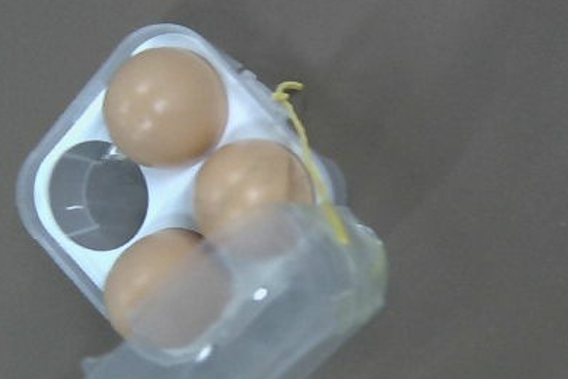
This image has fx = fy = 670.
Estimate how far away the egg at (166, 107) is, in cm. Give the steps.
Real size ≈ 4.1 cm
Edges: (104, 107), (227, 107)
Apparent size = 227 - 104 = 123 px
Distance = focal length * real size / apparent size = 670 * 4.1 / 123 = 22.3 cm
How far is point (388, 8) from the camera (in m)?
0.255
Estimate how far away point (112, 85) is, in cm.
22.4
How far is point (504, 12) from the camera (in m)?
0.246
